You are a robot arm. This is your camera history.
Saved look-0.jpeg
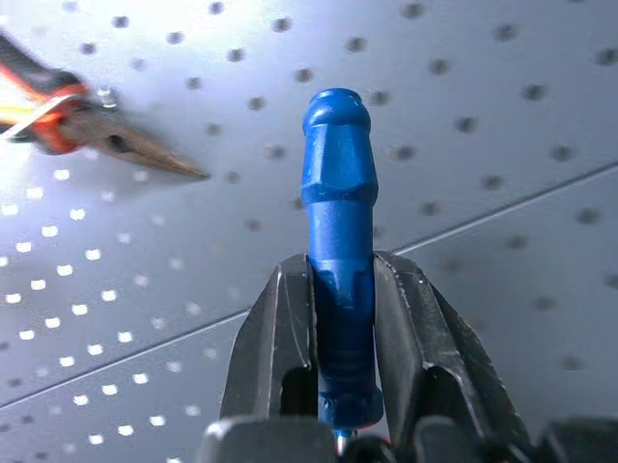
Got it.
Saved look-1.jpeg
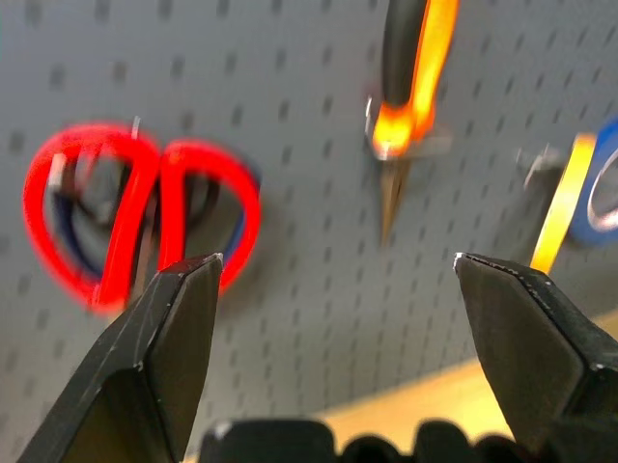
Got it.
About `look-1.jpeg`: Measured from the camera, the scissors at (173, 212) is 15.3 cm away.
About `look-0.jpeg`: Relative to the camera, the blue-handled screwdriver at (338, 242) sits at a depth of 8.8 cm.
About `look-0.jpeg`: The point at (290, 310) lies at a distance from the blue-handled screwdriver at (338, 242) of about 2.3 cm.
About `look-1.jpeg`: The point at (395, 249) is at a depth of 26.8 cm.
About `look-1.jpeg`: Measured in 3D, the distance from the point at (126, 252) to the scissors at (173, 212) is 2.6 cm.
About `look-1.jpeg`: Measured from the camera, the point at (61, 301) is 20.9 cm away.
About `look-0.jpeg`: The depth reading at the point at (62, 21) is 18.7 cm.
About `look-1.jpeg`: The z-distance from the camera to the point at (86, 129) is 17.3 cm.
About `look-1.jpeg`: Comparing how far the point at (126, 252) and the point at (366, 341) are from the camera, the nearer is the point at (126, 252).
